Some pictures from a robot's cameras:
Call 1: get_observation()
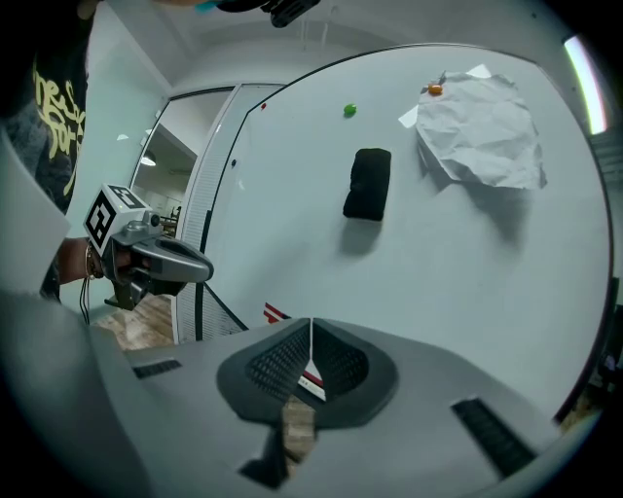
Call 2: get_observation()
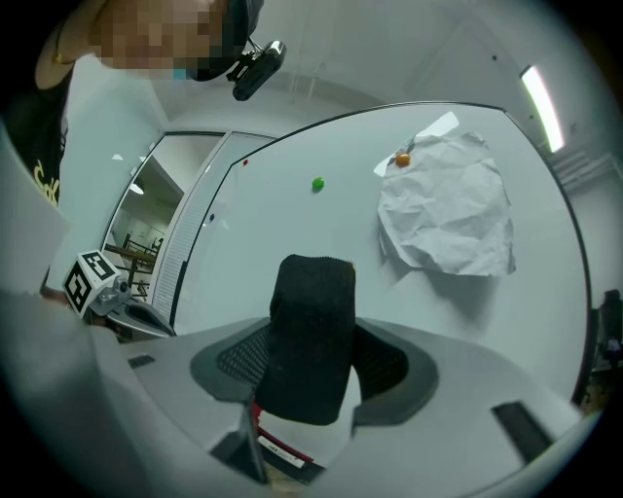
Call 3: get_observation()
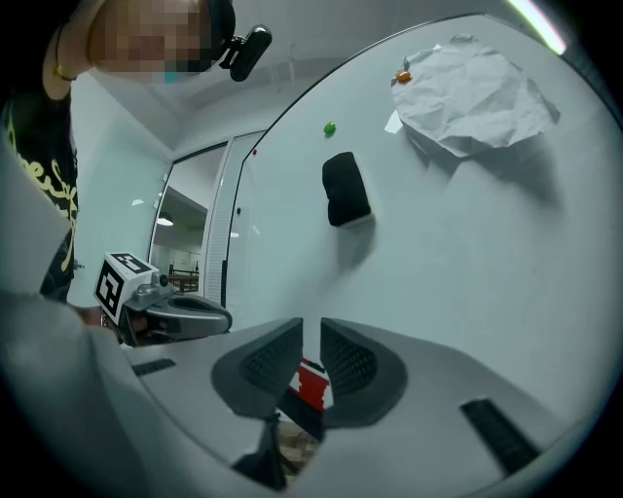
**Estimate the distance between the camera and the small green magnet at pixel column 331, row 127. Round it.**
around 25 cm

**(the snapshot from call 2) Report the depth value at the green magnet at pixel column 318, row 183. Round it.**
around 30 cm

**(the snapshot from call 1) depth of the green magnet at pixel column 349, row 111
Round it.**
around 25 cm

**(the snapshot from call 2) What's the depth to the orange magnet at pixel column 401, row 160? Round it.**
around 23 cm

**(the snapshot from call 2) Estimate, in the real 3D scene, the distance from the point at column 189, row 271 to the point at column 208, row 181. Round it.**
around 82 cm

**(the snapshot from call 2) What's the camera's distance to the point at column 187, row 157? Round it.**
around 132 cm

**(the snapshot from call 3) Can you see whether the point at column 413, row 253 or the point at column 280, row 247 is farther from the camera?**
the point at column 280, row 247

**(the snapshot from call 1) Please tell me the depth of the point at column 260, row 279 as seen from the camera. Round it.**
around 32 cm

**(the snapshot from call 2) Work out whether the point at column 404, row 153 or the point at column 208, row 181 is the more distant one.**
the point at column 208, row 181

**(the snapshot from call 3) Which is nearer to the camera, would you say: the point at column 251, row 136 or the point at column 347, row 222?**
the point at column 347, row 222

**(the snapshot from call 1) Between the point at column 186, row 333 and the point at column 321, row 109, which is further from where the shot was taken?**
the point at column 186, row 333

